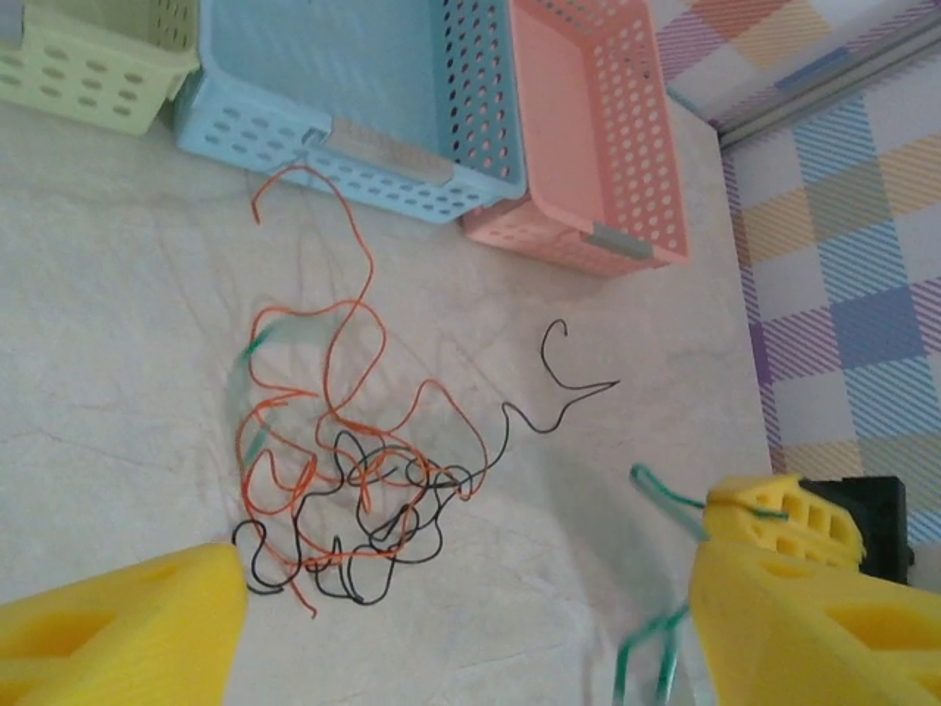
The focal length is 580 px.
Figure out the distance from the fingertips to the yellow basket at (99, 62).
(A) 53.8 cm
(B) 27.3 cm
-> (B) 27.3 cm
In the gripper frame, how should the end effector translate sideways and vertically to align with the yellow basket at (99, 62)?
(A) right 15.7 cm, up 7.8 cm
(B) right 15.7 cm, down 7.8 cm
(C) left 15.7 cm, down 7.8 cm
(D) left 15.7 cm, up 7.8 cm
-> (D) left 15.7 cm, up 7.8 cm
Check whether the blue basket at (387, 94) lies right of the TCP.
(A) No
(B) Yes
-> (A) No
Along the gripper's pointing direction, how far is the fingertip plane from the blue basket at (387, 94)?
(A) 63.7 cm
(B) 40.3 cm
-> (B) 40.3 cm
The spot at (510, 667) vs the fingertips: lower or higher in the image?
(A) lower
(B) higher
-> (A) lower
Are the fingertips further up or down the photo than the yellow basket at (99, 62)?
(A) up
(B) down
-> (B) down
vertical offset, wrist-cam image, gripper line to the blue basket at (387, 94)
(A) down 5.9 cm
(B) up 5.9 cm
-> (B) up 5.9 cm
